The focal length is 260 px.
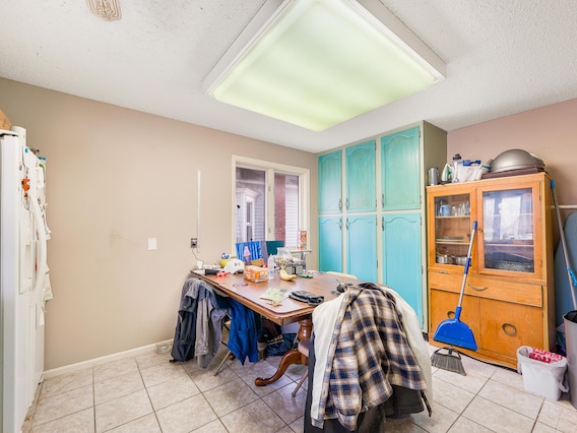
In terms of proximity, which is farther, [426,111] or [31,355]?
[426,111]

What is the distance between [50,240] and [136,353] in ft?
4.34

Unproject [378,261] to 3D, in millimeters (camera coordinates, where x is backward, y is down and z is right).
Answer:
(-3385, 588, 1171)

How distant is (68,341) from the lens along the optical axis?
2.27 metres

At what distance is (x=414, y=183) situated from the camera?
302cm

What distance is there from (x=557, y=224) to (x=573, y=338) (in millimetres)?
1213

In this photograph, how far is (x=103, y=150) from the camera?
97.2 inches

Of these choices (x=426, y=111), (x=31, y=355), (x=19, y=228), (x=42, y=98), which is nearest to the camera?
(x=19, y=228)

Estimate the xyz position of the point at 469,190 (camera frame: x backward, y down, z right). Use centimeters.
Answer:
(-267, -27, 186)

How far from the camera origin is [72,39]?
1.65 m

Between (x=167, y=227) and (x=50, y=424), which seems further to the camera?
(x=167, y=227)

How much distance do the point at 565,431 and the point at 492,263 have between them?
1.30 meters

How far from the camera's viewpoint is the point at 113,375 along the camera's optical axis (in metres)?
2.23

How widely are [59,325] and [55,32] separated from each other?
2246 millimetres

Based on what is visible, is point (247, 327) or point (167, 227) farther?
point (167, 227)

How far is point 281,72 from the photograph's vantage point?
5.95 feet

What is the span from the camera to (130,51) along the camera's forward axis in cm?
177

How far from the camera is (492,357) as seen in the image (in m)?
2.45

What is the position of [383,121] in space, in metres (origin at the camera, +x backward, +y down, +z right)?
(-2.95, -1.08, 1.08)

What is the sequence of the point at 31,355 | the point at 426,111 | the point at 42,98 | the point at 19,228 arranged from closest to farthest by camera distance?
the point at 19,228
the point at 31,355
the point at 42,98
the point at 426,111

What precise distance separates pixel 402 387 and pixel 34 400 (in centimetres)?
254

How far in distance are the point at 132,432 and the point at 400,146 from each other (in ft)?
11.6

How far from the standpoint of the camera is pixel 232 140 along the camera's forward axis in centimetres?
331
